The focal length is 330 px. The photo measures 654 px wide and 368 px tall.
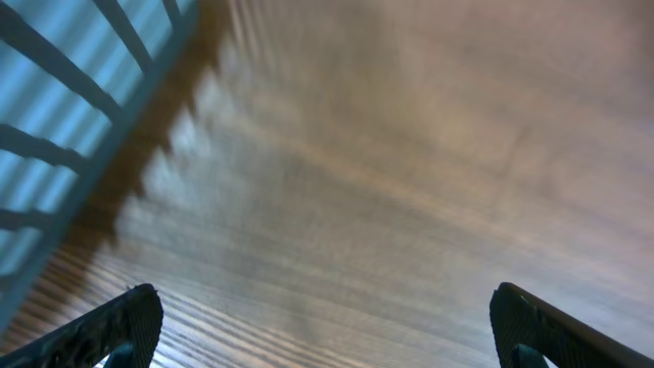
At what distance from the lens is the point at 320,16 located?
0.903ft

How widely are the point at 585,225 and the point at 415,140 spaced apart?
6.23 inches

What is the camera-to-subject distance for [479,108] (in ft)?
0.912

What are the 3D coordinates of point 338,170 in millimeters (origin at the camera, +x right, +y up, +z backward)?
(8, 11, -255)

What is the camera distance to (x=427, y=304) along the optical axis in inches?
9.69

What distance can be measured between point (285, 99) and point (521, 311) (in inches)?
8.65

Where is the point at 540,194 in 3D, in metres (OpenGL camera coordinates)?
(0.175, -0.008, -0.271)

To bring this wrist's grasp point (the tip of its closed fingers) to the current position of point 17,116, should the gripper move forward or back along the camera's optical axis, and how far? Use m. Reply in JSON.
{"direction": "forward", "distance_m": 0.045}

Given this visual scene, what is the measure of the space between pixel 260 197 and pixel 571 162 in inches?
10.29

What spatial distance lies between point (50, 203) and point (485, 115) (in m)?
0.313

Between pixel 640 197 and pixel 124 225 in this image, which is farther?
pixel 640 197

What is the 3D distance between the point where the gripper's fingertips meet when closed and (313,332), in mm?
156

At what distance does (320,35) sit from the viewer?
272 mm

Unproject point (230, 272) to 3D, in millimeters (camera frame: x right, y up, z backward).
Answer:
(-69, -62, -234)

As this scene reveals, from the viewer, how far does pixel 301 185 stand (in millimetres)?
250

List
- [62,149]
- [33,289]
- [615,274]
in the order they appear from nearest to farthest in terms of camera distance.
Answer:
[62,149], [33,289], [615,274]

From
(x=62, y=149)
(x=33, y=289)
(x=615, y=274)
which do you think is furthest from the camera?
(x=615, y=274)

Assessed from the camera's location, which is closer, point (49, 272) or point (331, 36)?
point (49, 272)

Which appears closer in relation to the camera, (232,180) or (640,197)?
(232,180)

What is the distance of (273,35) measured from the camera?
0.879 feet

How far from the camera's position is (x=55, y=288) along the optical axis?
220 mm

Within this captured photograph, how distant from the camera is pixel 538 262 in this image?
261 millimetres

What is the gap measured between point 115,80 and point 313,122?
0.132m

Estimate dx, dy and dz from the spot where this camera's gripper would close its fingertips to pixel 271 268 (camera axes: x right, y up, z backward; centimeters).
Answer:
(-4.0, -2.6, -14.3)

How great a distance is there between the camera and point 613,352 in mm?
59

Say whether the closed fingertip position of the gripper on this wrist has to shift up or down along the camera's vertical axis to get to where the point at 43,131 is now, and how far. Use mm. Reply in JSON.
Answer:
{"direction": "up", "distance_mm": 59}

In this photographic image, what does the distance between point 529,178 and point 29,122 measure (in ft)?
1.072
